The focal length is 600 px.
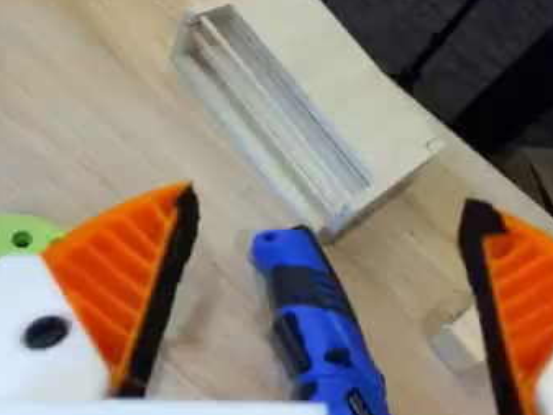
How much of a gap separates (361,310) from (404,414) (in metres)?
0.071

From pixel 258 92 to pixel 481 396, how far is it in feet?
0.874

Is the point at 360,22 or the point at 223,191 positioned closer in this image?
the point at 223,191

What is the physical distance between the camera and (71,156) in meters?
0.390

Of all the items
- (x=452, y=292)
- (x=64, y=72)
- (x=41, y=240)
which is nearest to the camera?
(x=41, y=240)

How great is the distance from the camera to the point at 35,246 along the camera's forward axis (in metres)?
0.339

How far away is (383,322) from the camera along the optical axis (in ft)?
1.367

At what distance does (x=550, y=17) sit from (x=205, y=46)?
2.369 meters

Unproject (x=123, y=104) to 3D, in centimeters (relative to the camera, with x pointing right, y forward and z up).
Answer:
(-10.5, 42.1, 7.2)

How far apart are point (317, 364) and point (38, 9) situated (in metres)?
0.312

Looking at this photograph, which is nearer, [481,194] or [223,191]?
[223,191]

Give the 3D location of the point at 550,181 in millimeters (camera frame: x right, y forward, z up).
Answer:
(802, 1709, 77)

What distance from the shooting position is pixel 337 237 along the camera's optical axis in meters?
0.422

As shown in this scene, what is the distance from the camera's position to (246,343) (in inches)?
14.81

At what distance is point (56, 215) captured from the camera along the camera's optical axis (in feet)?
1.214

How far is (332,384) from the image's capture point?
1.121ft

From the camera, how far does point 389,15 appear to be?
6.458ft

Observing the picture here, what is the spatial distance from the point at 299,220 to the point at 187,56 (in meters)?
0.148

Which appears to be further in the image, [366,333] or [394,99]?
[394,99]

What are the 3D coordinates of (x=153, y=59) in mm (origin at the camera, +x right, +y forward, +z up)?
(-91, 447, 110)

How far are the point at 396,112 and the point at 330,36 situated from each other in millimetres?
77

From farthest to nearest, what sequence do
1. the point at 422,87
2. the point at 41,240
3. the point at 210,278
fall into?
the point at 422,87 → the point at 210,278 → the point at 41,240

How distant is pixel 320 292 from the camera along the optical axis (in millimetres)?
367
